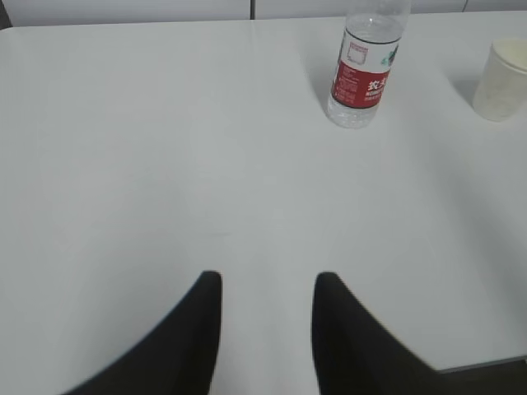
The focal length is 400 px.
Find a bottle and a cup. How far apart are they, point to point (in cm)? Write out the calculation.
Bottle: pixel (364, 69), depth ≈ 44.4 cm
Cup: pixel (502, 78), depth ≈ 48.4 cm
Gap across the image ≈ 17.3 cm
Depth gap = 48.4 − 44.4 = 4.0 cm
Total distance = √(gap across the image² + depth gap²) = √(17.3² + 4.0²) = 17.8 cm
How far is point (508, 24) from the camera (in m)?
0.716
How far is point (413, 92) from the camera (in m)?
0.567
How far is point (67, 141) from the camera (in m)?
0.464
